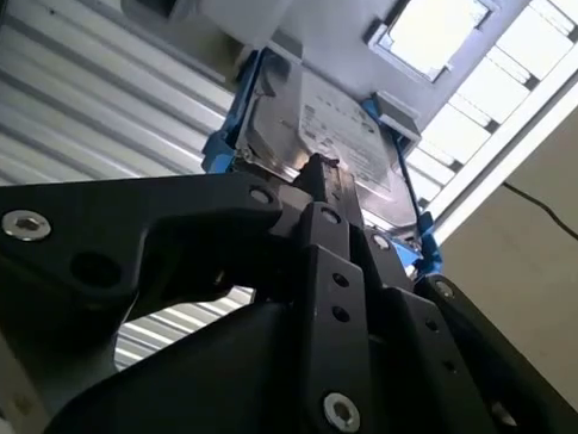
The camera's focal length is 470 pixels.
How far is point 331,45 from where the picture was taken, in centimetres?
Roughly 30.4 cm
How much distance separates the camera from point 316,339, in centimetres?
Roughly 7.7 cm
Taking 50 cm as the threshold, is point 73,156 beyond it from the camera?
No
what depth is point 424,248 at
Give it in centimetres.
Roughly 21.9 cm
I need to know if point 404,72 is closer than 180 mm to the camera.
No
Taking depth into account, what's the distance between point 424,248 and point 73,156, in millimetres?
Roughly 280 mm
